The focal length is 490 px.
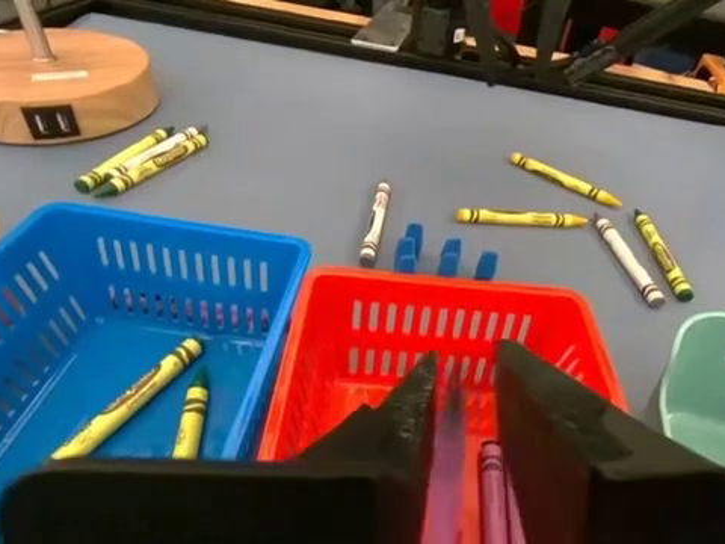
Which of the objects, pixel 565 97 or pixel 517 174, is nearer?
pixel 517 174

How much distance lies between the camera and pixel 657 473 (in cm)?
4.3

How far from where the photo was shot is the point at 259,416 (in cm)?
15.5

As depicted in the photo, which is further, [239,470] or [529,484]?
[529,484]

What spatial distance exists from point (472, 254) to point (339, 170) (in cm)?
12.1

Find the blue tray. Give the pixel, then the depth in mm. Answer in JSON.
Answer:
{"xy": [101, 348], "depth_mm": 227}

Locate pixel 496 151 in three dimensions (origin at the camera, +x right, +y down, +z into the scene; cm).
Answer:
(10.9, -9.8, 39.0)

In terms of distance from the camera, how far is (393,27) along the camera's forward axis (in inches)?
21.13

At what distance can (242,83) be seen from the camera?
0.448 metres

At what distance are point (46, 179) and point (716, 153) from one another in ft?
1.751

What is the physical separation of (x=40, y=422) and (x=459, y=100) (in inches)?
15.76

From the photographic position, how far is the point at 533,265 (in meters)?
0.290

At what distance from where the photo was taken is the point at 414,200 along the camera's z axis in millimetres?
333

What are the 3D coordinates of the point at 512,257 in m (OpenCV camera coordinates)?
(0.093, -0.009, 0.295)

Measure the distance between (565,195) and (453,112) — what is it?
0.139 m

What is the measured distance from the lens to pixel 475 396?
0.707ft

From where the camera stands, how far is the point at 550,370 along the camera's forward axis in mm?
84

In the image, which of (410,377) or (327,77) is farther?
(327,77)
